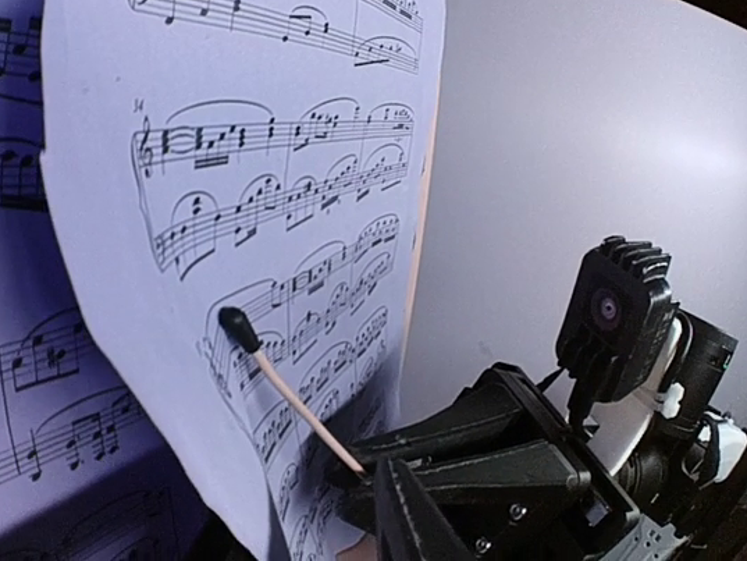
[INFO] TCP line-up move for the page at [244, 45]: 0.017m to the left / 0.084m up
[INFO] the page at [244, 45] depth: 0.095m
